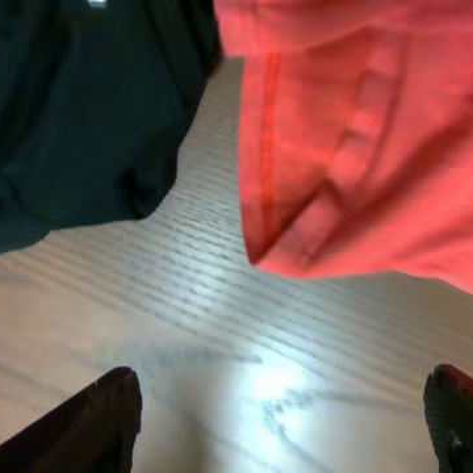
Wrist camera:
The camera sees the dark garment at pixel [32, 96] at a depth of 20 cm.
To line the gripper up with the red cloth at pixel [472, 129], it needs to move 9 cm right.
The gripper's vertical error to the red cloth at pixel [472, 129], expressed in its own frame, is 3 cm up.
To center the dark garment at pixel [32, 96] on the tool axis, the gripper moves 12 cm left and 4 cm up.
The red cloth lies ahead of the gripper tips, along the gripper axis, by 14 cm.
